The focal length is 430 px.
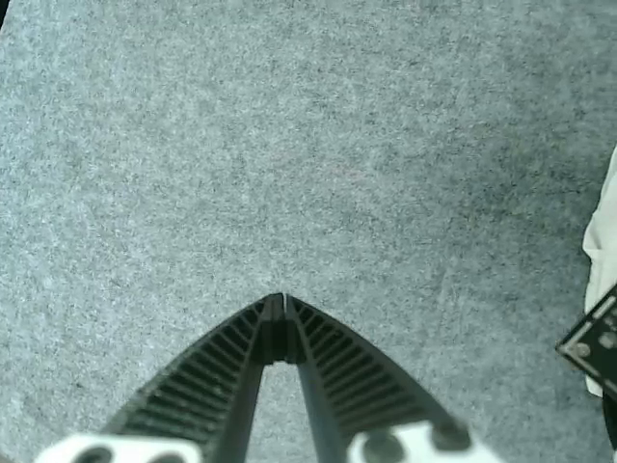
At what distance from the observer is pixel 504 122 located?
0.874 ft

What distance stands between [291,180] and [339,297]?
84mm

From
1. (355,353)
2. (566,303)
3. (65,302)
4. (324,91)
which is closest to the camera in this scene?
(355,353)

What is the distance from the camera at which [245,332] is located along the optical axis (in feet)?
0.379

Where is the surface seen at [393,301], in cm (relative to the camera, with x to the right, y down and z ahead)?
(5.6, 4.4, 27.8)

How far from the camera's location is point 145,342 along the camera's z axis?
31.2 centimetres

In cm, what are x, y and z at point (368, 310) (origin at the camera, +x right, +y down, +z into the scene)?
(4.0, 5.1, 28.1)

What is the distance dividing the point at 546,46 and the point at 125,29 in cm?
28.5

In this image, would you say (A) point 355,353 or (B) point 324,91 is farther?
(B) point 324,91

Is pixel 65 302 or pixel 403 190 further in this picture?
pixel 65 302

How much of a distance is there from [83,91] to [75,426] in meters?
0.248

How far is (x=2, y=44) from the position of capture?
341mm

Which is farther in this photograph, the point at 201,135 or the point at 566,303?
the point at 201,135

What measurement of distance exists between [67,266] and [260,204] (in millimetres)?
156

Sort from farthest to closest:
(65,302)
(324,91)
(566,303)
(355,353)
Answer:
(65,302) > (324,91) > (566,303) > (355,353)

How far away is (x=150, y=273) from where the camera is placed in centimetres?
31.2

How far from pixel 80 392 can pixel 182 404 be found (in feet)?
0.938

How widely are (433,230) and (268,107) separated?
0.449 feet

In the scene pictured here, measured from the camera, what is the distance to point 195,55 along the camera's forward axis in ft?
1.011

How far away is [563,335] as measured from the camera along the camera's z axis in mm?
258

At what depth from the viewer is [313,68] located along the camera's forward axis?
29.2 cm

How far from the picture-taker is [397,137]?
27.9 centimetres

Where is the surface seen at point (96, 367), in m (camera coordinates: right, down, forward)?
(-0.153, 0.098, 0.318)
